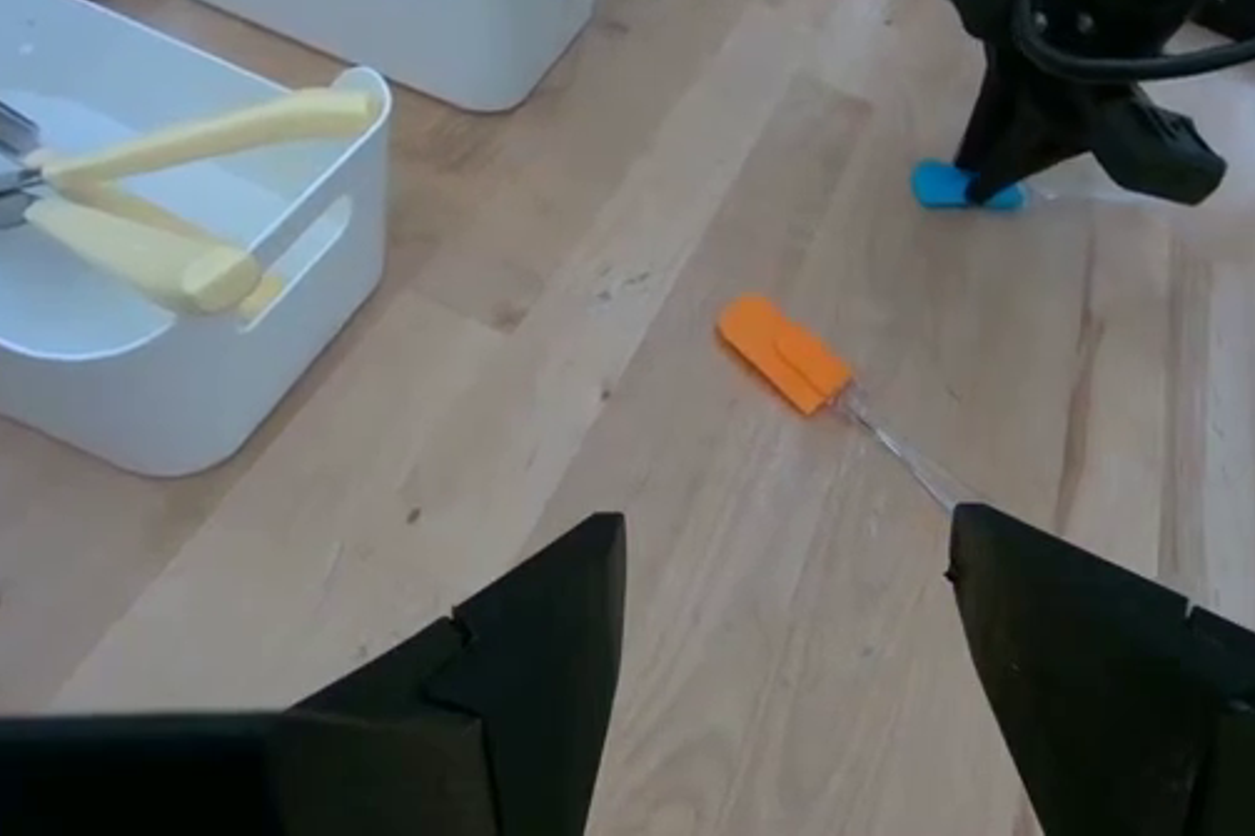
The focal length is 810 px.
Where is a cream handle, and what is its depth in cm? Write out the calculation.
Pixel: (315, 113)
Opposite edges: (54, 163), (378, 104)
Span in pixels = √((378 - 54)² + (163 - 104)²) = 329 px
True span ≈ 10.8 cm
Distance = focal length × true span / span in pixels = 810 × 10.8 / 329 = 26.6 cm
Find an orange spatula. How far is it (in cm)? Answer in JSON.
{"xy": [777, 345], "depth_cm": 33.9}
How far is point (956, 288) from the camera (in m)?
0.395
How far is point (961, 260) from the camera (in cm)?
40.6
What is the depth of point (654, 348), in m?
0.333
